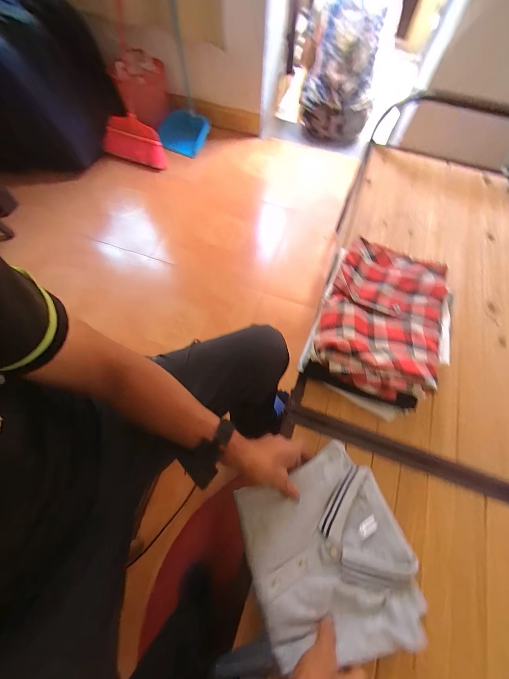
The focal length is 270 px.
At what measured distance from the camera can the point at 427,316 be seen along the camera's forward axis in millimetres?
522

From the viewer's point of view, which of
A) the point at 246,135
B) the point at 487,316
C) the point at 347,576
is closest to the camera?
the point at 347,576

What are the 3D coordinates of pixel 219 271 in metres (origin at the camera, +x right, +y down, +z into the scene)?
(-0.154, -0.294, 1.182)

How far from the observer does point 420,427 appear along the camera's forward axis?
0.524 m

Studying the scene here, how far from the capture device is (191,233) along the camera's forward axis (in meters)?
1.240

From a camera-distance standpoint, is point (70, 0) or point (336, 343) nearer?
point (336, 343)

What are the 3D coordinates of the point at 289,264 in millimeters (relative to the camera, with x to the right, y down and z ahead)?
(164, -348, 1259)

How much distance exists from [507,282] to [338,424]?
1.892 ft

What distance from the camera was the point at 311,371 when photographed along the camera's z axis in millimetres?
529

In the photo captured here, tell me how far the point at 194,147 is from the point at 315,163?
0.643 meters

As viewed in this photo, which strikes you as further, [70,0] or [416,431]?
[70,0]

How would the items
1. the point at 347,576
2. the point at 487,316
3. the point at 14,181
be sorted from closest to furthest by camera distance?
the point at 347,576
the point at 487,316
the point at 14,181

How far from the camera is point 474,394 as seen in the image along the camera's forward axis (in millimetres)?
539

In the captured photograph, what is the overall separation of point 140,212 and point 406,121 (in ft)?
4.398

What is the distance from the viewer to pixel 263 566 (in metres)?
0.396

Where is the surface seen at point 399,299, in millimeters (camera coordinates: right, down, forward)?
(289, -80, 541)

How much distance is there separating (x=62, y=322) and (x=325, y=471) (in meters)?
0.424

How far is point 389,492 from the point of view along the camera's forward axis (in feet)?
1.563

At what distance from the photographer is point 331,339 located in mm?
478

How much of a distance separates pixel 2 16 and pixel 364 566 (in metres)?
2.035

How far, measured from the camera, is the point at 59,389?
0.320 meters

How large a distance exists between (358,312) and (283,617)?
1.590ft

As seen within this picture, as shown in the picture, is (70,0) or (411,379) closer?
(411,379)
